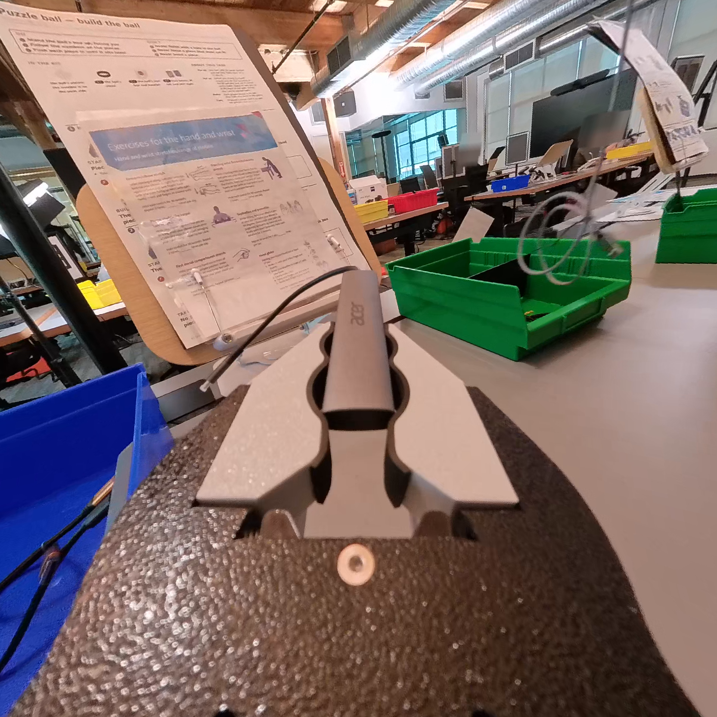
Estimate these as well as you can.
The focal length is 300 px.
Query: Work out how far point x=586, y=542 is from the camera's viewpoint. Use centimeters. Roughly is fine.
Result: Roughly 6 centimeters from the viewpoint.
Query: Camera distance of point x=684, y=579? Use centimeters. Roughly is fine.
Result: It's 17 centimeters away.
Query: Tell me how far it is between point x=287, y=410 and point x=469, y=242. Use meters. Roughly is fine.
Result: About 0.64 meters apart.
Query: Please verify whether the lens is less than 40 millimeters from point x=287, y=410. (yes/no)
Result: No
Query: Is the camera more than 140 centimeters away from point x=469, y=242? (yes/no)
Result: No
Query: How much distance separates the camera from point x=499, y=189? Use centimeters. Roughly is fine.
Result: About 311 centimeters from the camera.
